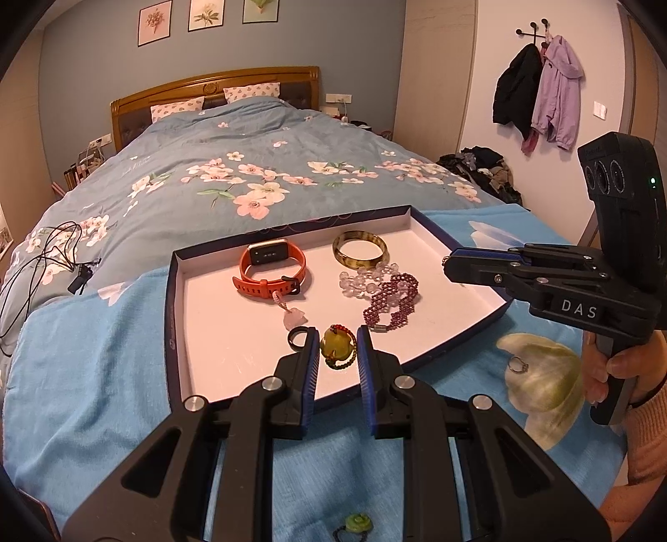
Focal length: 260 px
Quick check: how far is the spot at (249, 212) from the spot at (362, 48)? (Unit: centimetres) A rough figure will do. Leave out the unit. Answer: 231
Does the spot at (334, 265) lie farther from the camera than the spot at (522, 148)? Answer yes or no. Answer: no
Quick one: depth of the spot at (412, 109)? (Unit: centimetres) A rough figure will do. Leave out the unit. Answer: 201
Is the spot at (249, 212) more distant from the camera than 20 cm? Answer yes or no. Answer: yes
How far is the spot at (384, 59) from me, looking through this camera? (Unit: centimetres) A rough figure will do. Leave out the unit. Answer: 182
